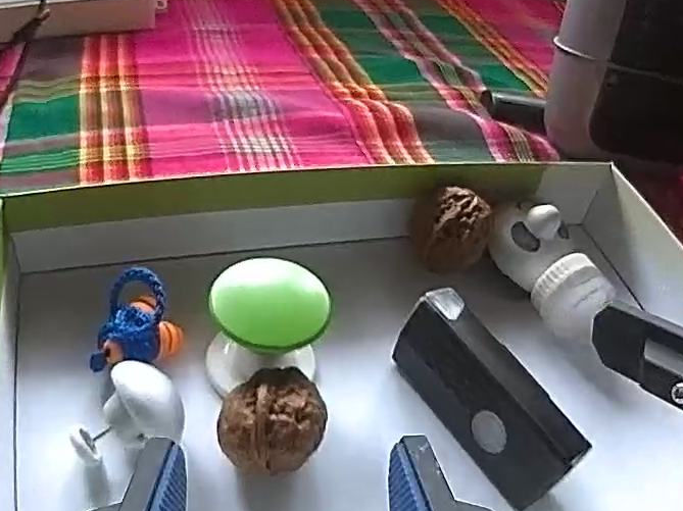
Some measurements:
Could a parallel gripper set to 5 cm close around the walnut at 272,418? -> yes
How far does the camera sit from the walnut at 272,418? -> roughly 15.4 cm
